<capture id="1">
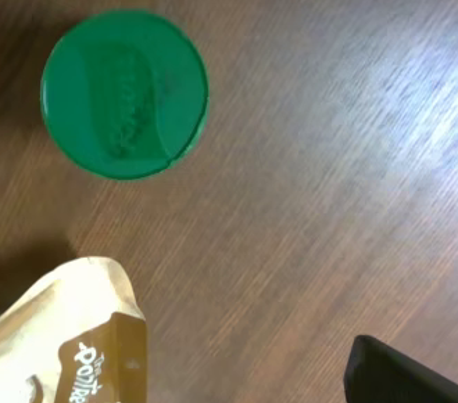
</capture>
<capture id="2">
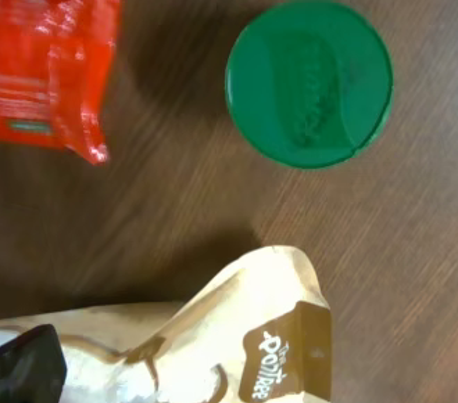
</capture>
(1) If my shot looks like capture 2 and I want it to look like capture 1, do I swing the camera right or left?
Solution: right
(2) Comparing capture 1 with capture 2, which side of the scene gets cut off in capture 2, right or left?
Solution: right
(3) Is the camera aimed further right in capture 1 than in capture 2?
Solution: yes
